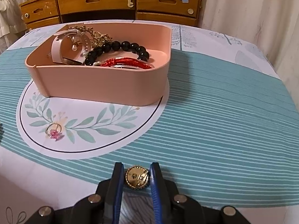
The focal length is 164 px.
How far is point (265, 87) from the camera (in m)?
0.200
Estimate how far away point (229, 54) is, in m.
0.251
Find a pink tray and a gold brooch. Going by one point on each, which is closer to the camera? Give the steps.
Pink tray: at (104, 85), depth ≈ 15.6 cm
Gold brooch: at (136, 178), depth ≈ 12.0 cm
Depths: 12.0 < 15.6
Closer to the camera: gold brooch
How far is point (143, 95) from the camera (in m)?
0.161
